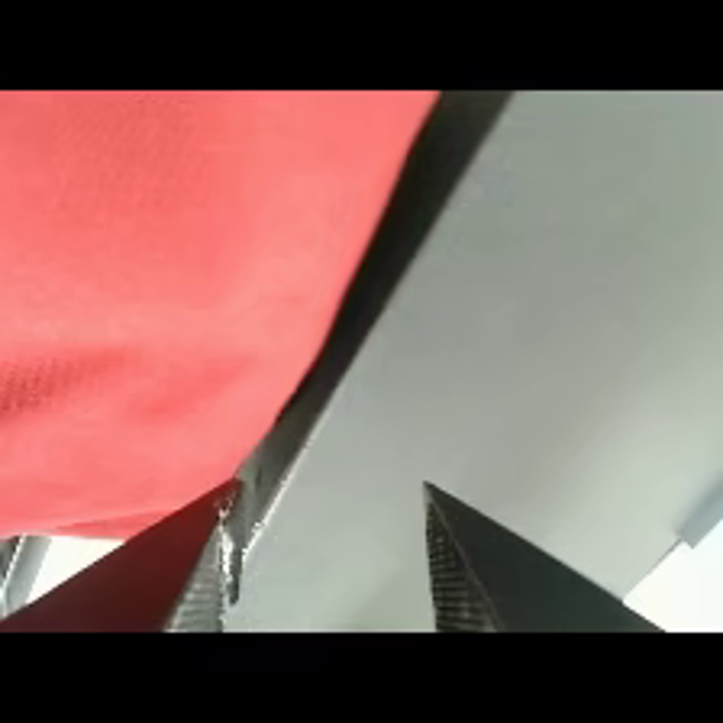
how far is it pixel (547, 601) to pixel (472, 556)
Use inches.
0.8 in

Not the pixel distance, the real one: how far is pixel (211, 543) from pixel (182, 601)? Use inches.
0.6 in

Could you estimate how far pixel (472, 556) is from the camera? Use inches.
4.9 in

